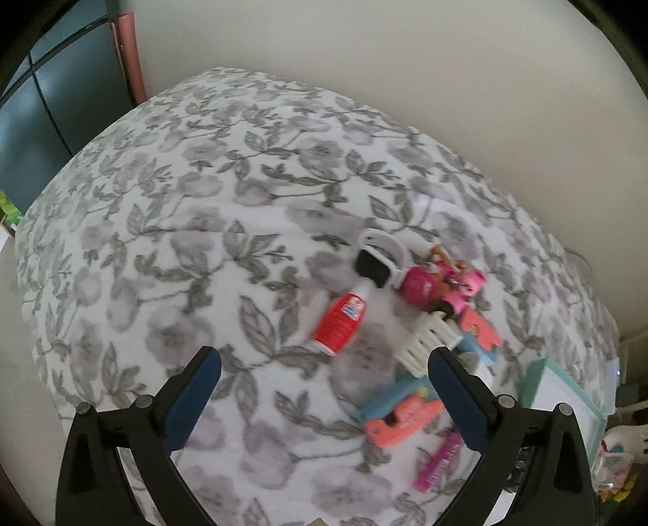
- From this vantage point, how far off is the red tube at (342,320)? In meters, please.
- 0.200 m
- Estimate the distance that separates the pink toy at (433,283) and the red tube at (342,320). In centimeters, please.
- 8.6 cm
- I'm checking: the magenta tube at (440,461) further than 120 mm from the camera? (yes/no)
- yes
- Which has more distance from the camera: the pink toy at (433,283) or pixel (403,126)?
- pixel (403,126)
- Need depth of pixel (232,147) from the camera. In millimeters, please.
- 302 mm
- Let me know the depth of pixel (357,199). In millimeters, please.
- 279 mm
